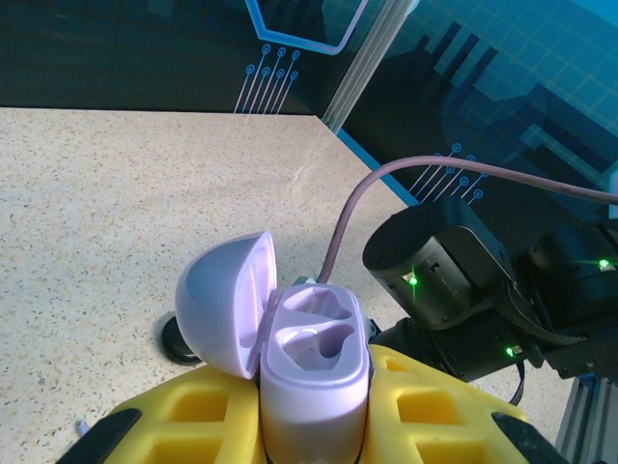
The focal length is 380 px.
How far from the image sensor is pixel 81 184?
0.421 meters

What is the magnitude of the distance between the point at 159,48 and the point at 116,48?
5.9cm

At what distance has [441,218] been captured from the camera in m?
0.213

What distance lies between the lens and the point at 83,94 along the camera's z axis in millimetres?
502

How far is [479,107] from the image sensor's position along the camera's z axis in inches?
27.50

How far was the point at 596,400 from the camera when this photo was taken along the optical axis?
0.586 m

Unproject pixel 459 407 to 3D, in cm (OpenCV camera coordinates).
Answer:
(2.5, 3.0, 6.3)

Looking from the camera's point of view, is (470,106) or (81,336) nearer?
(81,336)

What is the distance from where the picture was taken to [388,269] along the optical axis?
21.7cm

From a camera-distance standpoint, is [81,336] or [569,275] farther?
[81,336]

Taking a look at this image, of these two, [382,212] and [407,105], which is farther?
[407,105]

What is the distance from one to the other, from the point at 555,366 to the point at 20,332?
377mm

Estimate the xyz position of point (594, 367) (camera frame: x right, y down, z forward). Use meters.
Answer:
(0.157, 0.075, 0.205)

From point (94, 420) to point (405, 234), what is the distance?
10.25 inches

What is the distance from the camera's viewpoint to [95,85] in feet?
1.653

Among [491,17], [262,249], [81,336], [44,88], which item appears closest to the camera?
[262,249]

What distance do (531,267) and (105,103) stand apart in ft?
1.843

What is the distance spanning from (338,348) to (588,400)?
2.354 feet

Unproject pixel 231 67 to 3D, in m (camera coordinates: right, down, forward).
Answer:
(-0.130, -0.275, 0.627)

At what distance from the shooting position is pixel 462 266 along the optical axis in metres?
0.215

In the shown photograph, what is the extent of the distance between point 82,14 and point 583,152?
0.746m

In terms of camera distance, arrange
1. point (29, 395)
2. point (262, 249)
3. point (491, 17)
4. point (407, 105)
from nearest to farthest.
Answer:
1. point (262, 249)
2. point (29, 395)
3. point (491, 17)
4. point (407, 105)

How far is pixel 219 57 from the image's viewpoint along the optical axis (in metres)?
0.598
